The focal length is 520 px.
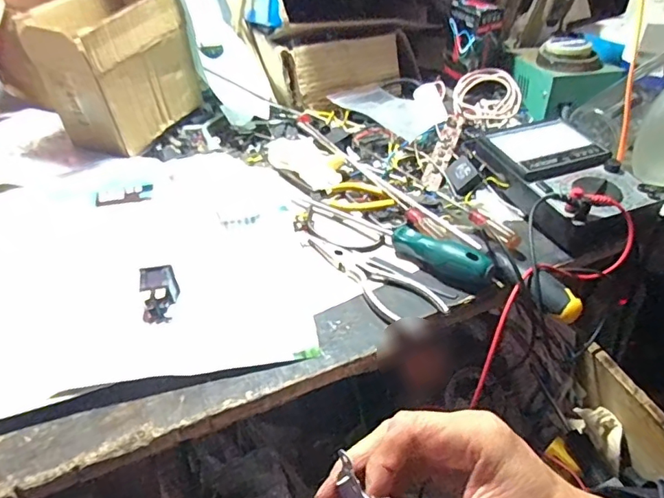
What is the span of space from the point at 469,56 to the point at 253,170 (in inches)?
12.58

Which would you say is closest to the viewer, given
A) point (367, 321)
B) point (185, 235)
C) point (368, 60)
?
point (367, 321)

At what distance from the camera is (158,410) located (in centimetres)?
35.7

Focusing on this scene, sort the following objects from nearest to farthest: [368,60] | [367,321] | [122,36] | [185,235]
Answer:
[367,321], [185,235], [122,36], [368,60]

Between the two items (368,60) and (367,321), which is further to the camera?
(368,60)

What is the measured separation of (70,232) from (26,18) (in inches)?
9.01

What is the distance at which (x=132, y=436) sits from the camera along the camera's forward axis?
1.125 ft

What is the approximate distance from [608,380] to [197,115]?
1.907ft

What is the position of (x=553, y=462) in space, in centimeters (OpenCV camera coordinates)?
(20.5, 19.7, 46.2)

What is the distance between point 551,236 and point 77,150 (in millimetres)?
538

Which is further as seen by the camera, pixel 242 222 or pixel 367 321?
pixel 242 222

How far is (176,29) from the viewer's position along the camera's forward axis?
62.9 cm

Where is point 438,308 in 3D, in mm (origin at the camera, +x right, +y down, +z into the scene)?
(87, 47, 411)

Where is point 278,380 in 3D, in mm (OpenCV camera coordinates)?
(-36, 92, 369)

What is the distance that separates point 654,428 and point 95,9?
28.18 inches

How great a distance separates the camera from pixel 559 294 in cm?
39.5

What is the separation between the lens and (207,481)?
42.9 cm

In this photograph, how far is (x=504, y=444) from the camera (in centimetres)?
27.3

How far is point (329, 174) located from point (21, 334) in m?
0.305

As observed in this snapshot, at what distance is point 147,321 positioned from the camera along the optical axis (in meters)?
0.421

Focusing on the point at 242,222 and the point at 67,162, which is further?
the point at 67,162

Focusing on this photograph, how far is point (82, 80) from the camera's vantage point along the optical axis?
566 mm

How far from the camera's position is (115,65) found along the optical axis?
56.8 cm
